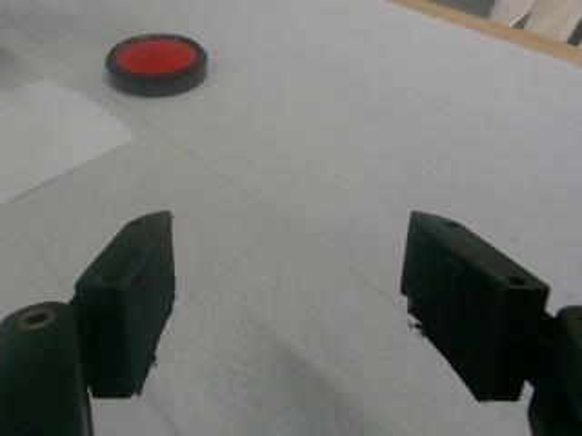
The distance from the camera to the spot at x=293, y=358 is six inches.
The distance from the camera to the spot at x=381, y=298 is six inches.
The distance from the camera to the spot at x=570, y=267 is seven inches.
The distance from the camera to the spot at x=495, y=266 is three inches.
